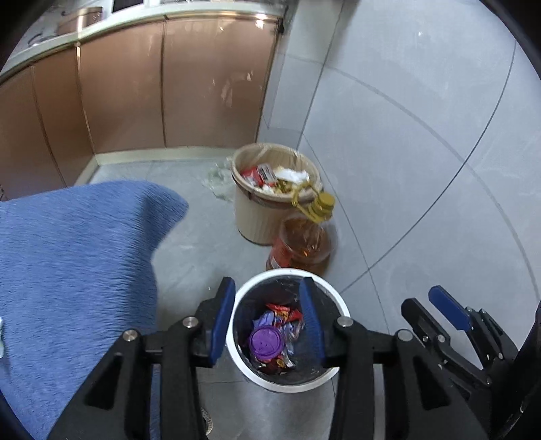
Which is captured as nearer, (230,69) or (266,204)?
(266,204)

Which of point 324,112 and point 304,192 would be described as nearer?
point 304,192

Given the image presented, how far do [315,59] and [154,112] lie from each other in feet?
2.335

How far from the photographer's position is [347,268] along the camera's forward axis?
49.6 centimetres

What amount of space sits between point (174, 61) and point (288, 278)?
892mm

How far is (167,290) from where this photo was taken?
58.6 centimetres

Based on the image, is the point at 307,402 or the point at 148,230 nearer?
the point at 148,230

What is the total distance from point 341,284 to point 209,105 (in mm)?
864

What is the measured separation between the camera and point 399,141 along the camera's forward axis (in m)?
0.307

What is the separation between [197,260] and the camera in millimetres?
675

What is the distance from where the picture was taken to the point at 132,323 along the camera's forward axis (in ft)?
0.468

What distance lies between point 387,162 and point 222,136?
0.790m

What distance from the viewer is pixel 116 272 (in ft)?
0.499

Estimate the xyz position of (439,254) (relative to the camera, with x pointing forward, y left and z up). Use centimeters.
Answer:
(23.7, -26.5, -4.0)

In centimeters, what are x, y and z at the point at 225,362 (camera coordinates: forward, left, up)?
(49.1, 11.9, -38.2)

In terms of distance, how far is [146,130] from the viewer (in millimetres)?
793

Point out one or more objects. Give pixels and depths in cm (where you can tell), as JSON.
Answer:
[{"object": "blue cloth", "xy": [74, 257]}, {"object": "white bin", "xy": [290, 384], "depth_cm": 28.6}, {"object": "purple lid", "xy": [265, 343], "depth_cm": 44.5}, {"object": "floor", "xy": [203, 244], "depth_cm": 72.0}]

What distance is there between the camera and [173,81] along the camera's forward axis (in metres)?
0.642
